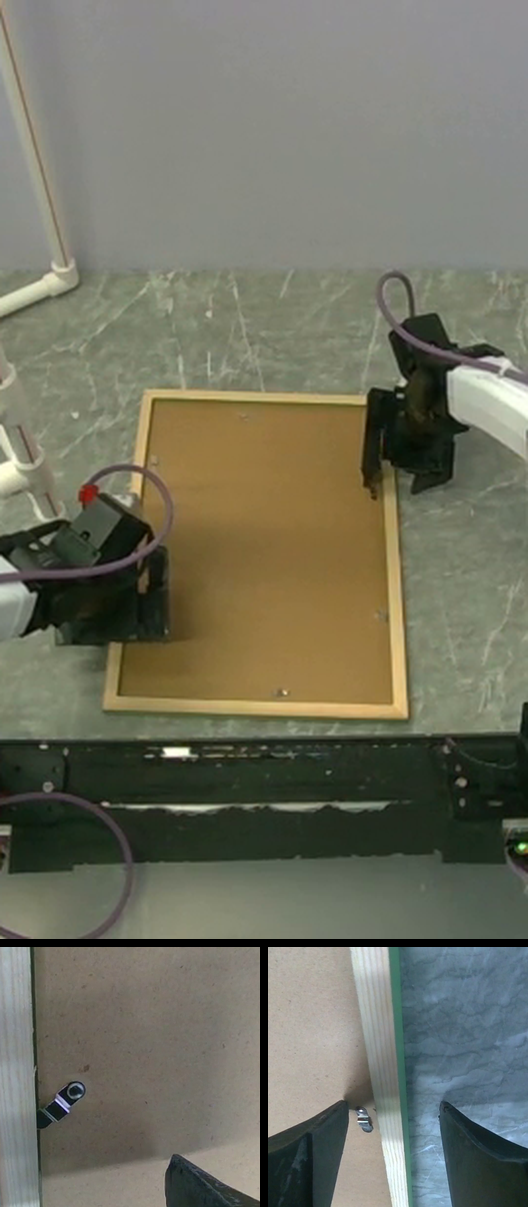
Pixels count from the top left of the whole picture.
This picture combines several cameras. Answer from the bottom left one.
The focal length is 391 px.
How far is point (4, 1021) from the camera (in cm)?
11.7
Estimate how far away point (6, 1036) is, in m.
0.119
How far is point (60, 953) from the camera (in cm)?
11.5
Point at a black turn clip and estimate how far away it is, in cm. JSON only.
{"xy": [61, 1101], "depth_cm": 13.9}
